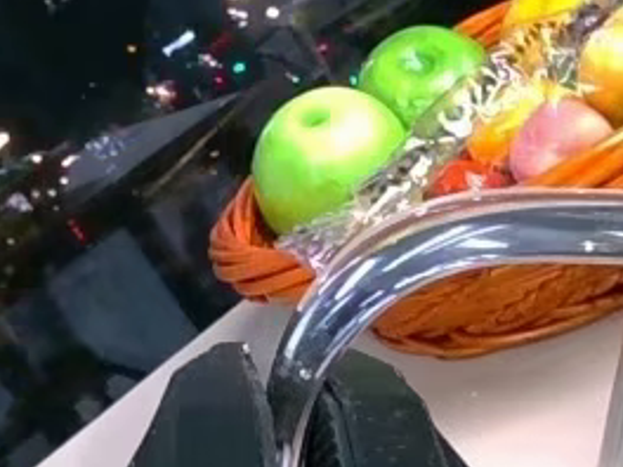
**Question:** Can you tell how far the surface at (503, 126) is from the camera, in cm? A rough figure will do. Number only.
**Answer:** 33

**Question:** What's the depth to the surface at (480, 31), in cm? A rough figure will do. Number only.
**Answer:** 51

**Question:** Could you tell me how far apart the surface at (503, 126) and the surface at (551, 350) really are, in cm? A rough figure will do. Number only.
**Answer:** 8

